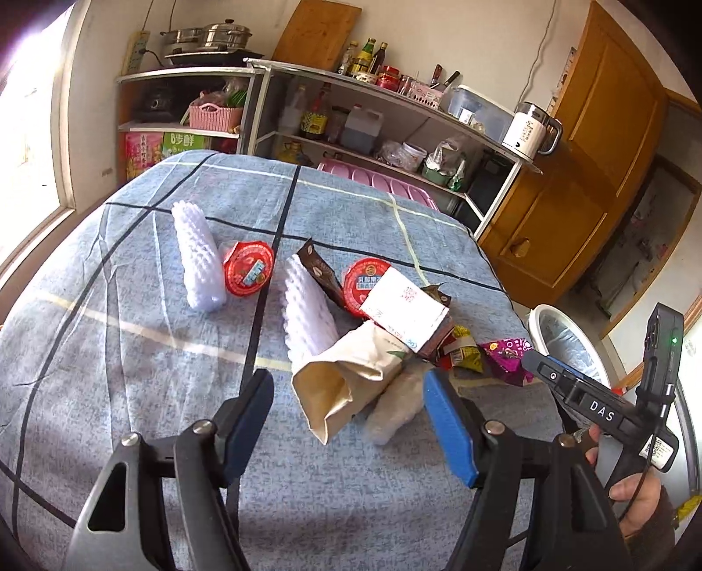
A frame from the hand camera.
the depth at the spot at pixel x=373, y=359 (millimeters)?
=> Depth: 137mm.
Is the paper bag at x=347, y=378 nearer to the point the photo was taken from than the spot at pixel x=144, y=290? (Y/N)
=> Y.
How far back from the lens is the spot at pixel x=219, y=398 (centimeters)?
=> Roughly 15cm.
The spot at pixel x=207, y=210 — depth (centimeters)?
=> Its depth is about 27cm.
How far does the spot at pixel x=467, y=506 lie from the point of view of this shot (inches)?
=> It's 5in away.
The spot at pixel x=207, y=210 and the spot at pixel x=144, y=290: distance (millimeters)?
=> Around 136mm.
